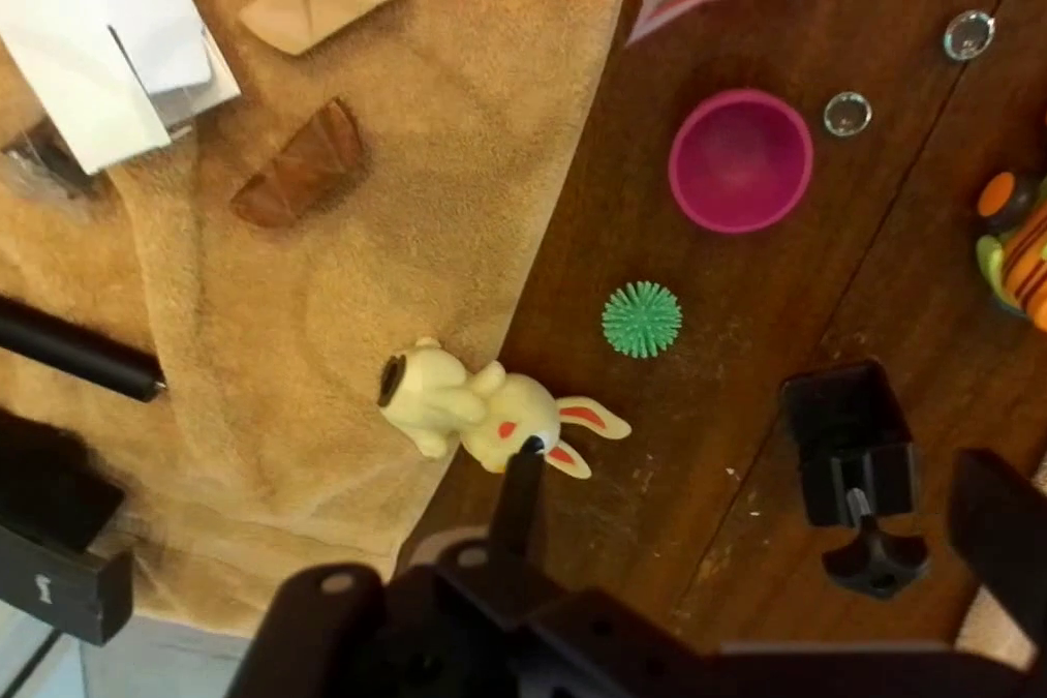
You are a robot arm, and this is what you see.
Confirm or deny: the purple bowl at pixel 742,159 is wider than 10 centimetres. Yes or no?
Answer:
No.
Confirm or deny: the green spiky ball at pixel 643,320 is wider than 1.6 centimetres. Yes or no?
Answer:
Yes.
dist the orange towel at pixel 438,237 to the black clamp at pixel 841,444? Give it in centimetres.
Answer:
Approximately 22.4 centimetres.
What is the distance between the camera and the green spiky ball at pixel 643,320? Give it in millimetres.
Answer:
Approximately 368 millimetres.
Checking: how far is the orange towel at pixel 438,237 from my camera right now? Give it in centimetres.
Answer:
Approximately 37.2 centimetres.
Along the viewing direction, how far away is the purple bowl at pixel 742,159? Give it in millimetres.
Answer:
Approximately 340 millimetres.
